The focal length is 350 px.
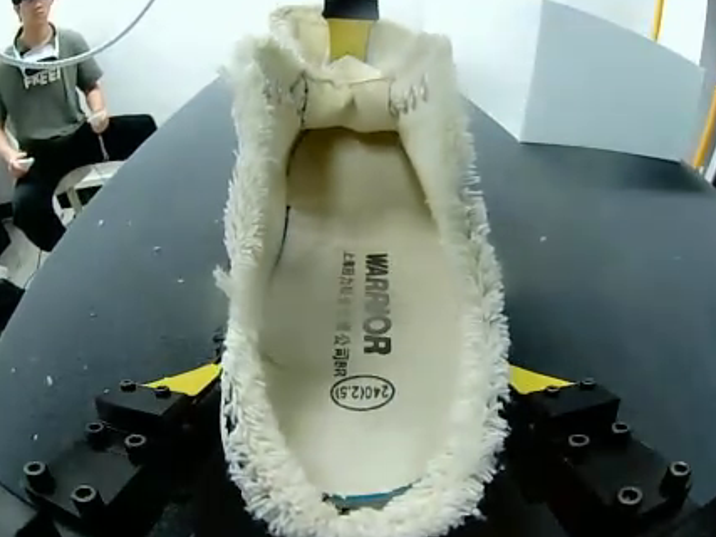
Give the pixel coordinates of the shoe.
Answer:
(359, 514)

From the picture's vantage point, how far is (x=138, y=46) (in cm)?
114.0

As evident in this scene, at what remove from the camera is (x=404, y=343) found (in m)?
0.115

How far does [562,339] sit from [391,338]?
0.079 meters

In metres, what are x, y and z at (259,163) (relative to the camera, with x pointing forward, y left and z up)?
(0.113, 0.034, 0.035)

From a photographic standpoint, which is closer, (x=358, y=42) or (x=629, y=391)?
(x=629, y=391)

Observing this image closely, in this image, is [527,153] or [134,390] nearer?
[134,390]

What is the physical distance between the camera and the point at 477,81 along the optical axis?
36.3 cm

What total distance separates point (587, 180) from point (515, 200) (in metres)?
0.096

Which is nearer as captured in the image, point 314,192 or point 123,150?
point 314,192

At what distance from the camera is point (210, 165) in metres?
0.244

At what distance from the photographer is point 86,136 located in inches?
38.08

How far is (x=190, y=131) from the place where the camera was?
11.97 inches

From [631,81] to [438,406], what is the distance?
0.380 metres

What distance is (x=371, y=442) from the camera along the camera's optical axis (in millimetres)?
93

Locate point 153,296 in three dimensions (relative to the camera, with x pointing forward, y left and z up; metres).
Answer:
(0.147, 0.096, -0.014)

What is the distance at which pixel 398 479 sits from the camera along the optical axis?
0.083 m

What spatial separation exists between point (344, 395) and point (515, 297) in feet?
0.306

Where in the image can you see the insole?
[359,297]
